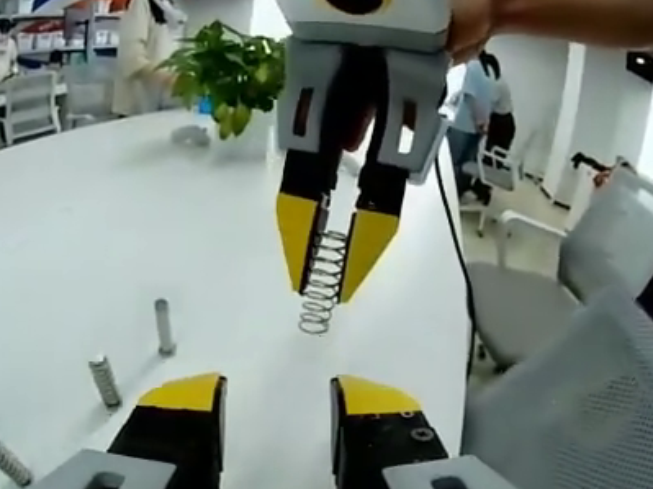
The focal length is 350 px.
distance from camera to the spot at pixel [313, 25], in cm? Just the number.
13.4
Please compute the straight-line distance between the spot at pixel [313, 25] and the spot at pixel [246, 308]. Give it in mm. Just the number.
286
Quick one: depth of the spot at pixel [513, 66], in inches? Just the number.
166.0
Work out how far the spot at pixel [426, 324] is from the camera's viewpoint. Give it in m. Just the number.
0.379
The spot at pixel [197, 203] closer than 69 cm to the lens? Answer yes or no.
Yes.
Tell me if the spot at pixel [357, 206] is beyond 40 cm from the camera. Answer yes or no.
No.
